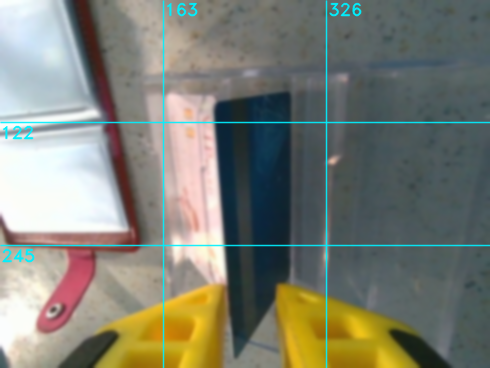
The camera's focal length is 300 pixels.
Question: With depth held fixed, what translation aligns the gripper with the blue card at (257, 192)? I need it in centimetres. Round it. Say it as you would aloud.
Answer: right: zero centimetres / up: two centimetres

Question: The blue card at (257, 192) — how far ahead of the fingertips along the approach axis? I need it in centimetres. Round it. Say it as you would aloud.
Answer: three centimetres

